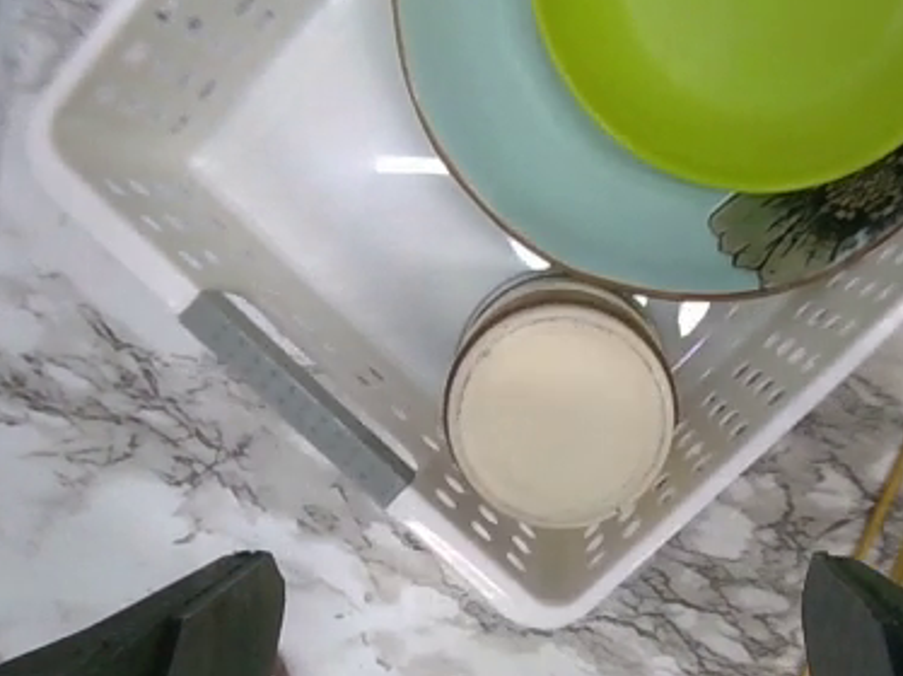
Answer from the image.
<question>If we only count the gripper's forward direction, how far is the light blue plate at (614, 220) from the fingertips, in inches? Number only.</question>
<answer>7.4</answer>
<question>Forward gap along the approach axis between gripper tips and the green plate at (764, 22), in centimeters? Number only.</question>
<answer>22.4</answer>
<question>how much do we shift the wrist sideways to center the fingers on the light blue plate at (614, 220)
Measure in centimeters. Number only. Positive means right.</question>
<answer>1.8</answer>
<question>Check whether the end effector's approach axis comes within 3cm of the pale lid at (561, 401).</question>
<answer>no</answer>
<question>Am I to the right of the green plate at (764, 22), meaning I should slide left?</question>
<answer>no</answer>
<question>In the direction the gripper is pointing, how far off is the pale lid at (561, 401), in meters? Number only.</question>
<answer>0.101</answer>
